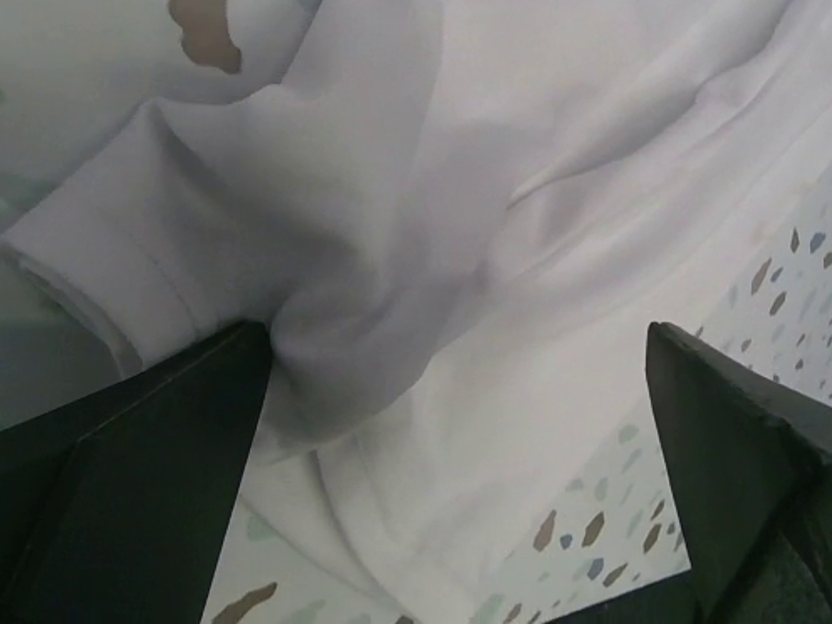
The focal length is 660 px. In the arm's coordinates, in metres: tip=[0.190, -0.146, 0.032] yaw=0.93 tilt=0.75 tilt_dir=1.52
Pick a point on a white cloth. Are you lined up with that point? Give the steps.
White cloth: pixel (584, 71)
Where the gripper would land if lowered vertically: (419, 307)
Error right in the image ≈ 0.065 m
Error up in the image ≈ 0.047 m
Image right, in the arm's axes = (cos(yaw), sin(yaw)) = (cos(0.93), sin(0.93)) = (0.598, 0.802)
Image up, in the arm's axes = (-sin(yaw), cos(yaw)) = (-0.802, 0.598)
Move = error right * image right + error up * image up = 0.065 * (0.598, 0.802) + 0.047 * (-0.802, 0.598) = (0.001, 0.080) m
Target = tip + move = (0.190, -0.146) + (0.001, 0.080) = (0.191, -0.066) m
Distance to move = sqrt(0.001^2 + 0.080^2) = 0.080 m
Lined up (within 0.02 m)? 0.080 >= 0.02, so no
